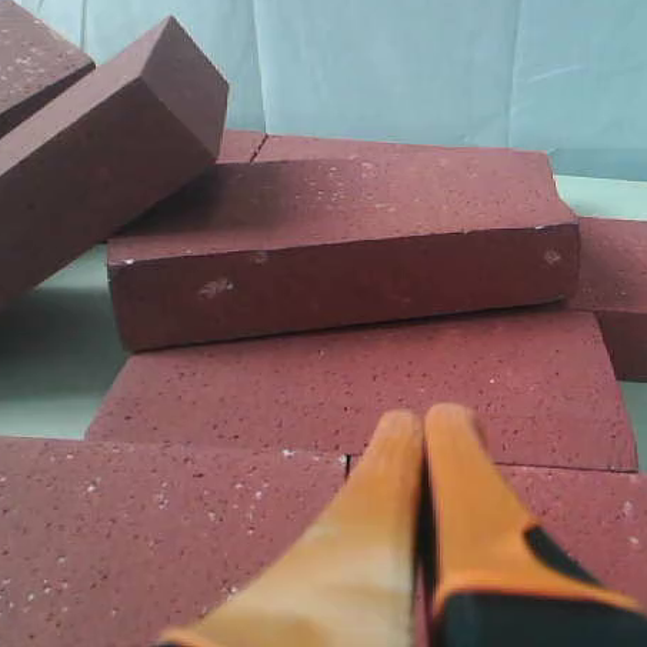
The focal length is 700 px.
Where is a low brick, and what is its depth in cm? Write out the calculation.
Position in the image: (533, 372)
Edge pixels: (127, 363), (619, 392)
Apparent span = sqrt((619 - 127)**2 + (392 - 363)**2) = 493 px
True span ~ 23.3 cm
Depth = focal length * true span / apparent span = 700 * 23.3 / 493 = 33.1 cm
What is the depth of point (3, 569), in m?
0.238
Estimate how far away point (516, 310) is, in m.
0.391
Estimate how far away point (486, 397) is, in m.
0.331
